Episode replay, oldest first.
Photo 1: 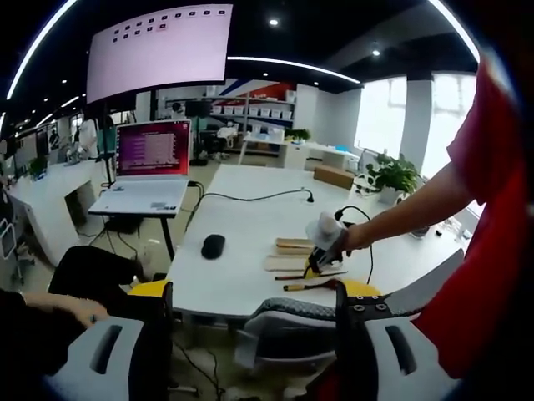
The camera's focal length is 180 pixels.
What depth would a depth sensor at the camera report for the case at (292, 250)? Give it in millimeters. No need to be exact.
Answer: 532 mm from the camera.
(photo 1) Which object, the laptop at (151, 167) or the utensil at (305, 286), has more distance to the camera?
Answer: I'd go with the laptop.
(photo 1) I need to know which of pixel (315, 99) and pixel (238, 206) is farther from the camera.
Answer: Pixel (315, 99) is more distant.
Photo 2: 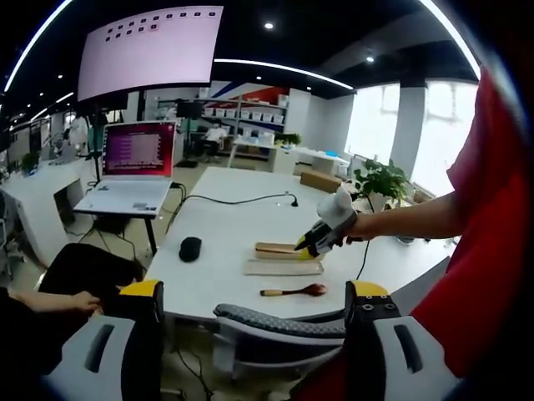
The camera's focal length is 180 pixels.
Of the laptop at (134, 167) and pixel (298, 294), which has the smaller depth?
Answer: I'd say pixel (298, 294).
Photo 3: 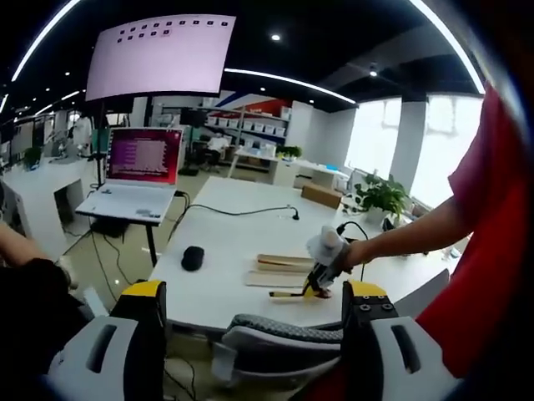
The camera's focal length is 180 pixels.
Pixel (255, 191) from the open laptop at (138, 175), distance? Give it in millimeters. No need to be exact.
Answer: Around 783 mm.
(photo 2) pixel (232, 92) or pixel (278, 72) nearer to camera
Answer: That's pixel (278, 72).
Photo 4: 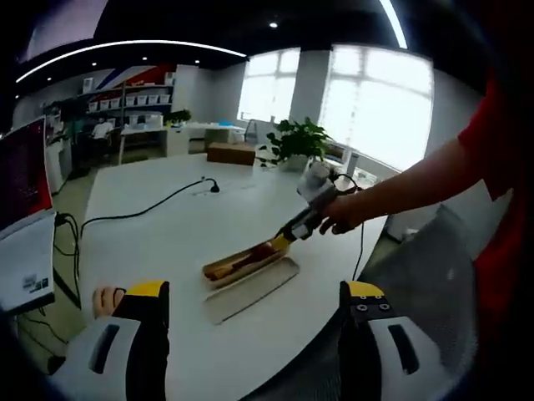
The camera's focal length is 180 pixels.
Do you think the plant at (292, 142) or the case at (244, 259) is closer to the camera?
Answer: Looks like the case.
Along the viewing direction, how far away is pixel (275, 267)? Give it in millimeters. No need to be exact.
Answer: I'd estimate 400 mm.
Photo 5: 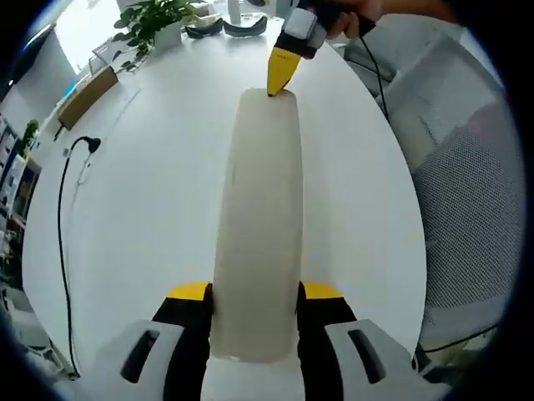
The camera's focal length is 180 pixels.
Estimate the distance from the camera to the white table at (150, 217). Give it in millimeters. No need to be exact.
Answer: That's 182 mm.
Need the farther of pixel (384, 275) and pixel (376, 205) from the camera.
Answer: Pixel (376, 205) is the farther one.
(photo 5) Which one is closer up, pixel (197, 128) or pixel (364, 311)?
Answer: Pixel (364, 311) sits closer.
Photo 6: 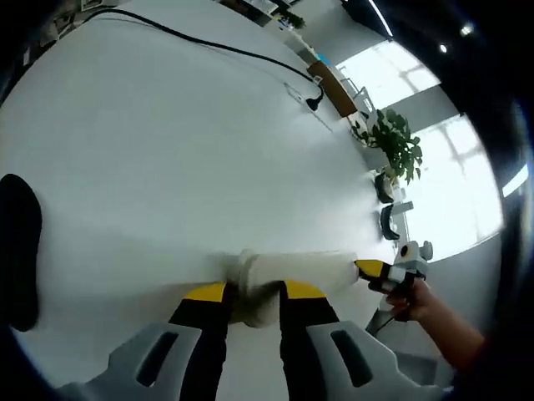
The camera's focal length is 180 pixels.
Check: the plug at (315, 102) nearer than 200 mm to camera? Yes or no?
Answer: no
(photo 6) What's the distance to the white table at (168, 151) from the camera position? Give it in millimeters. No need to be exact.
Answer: It's roughly 125 mm from the lens.
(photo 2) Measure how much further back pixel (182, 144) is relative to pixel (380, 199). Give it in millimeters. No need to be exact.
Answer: Pixel (182, 144) is 3030 mm farther back.
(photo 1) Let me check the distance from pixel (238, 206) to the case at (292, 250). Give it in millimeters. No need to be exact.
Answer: I'd say 339 mm.
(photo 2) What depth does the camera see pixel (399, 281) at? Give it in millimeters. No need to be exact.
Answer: Roughly 439 mm.
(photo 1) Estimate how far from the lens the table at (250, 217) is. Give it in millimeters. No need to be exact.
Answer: Close to 693 mm.
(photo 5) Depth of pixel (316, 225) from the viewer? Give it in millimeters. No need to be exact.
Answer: 174 mm from the camera.
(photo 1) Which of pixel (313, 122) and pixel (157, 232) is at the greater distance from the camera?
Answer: I'd go with pixel (313, 122).
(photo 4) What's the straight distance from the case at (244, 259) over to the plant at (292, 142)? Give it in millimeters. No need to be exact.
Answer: Roughly 870 mm in a straight line.
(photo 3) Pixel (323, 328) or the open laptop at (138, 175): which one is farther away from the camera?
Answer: The open laptop at (138, 175) is the farther one.
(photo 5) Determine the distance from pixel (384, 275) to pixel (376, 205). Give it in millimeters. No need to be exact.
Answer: About 84 mm.
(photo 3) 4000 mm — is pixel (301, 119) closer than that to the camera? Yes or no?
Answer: no
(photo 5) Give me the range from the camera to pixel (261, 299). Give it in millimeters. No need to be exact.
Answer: The camera is 90 mm from pixel (261, 299).
